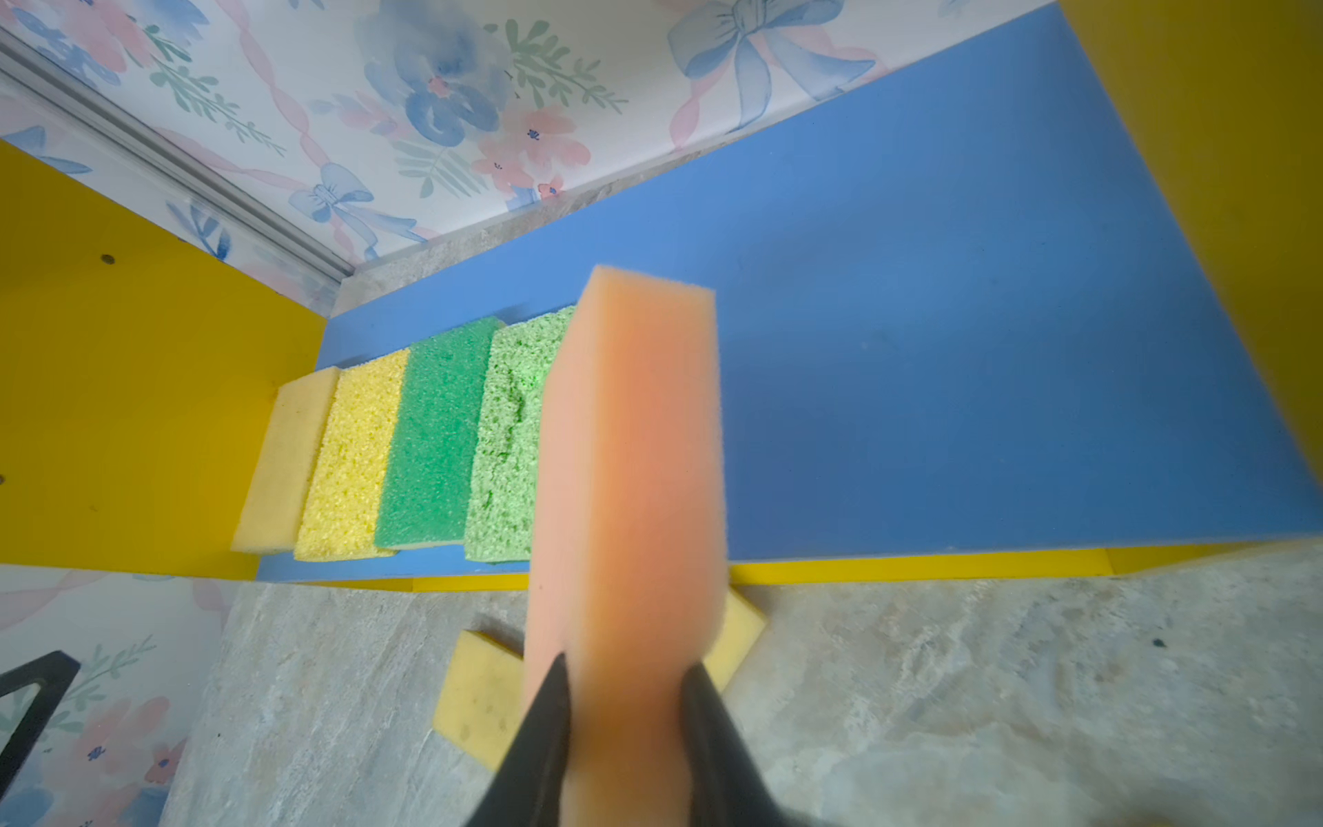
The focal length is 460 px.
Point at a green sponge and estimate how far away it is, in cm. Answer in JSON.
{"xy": [424, 492], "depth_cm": 23.9}
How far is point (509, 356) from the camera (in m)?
0.242
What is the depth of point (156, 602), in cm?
55.5
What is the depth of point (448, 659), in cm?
39.7
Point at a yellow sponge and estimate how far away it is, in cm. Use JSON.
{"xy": [278, 489], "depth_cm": 30.6}
